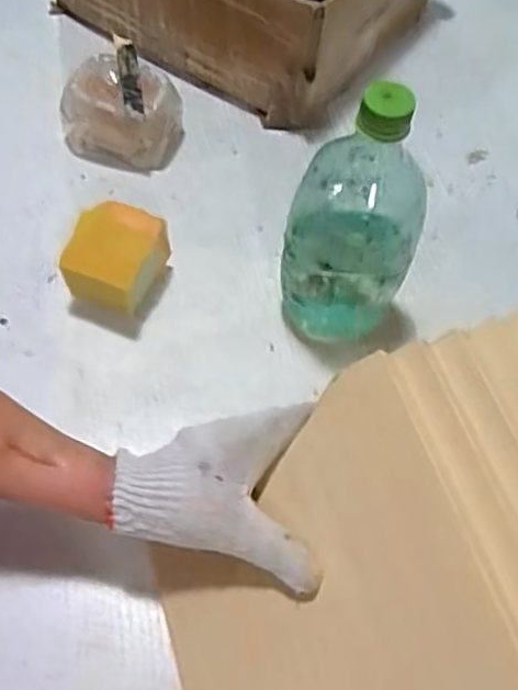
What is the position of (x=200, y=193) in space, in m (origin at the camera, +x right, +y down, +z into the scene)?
(-0.051, -0.131, 0.639)

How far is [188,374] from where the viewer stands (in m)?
0.55

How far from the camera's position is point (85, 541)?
478mm

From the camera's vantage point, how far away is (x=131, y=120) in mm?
612

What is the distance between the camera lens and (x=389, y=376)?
41.5cm

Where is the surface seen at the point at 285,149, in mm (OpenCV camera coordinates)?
(23, -176, 671)

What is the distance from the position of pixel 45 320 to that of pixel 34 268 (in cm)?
5.1

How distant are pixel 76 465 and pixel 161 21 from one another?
1.502 ft

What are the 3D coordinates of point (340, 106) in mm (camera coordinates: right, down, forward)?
(76, -225, 708)

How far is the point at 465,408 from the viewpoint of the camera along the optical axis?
40.6 centimetres

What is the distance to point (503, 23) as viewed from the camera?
2.635 feet

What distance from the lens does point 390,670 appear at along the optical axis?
379 millimetres

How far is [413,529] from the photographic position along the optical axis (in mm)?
394

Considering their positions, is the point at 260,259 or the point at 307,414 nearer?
the point at 307,414

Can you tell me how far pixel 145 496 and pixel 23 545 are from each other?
0.12 meters

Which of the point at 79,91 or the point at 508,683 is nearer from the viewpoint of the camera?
the point at 508,683

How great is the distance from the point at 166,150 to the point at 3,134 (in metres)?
0.16

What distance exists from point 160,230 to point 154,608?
0.27 metres

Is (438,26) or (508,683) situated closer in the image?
(508,683)

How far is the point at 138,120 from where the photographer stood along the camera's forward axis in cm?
61.2

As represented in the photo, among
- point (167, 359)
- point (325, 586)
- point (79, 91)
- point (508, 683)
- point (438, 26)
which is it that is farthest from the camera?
point (438, 26)

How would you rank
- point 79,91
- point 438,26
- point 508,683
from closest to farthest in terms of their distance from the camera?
point 508,683
point 79,91
point 438,26

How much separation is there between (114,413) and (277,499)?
16.1cm
